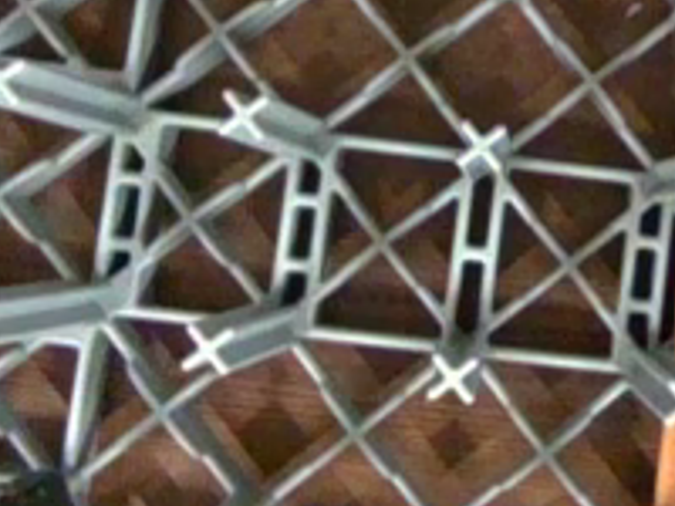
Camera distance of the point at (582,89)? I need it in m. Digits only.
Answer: 0.315
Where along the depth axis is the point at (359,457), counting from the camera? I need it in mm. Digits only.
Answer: 338
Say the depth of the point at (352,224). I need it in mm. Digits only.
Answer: 331
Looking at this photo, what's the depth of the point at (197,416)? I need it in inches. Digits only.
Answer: 13.5
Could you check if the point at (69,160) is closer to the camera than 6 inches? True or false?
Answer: false
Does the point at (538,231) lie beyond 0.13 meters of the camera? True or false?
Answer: true
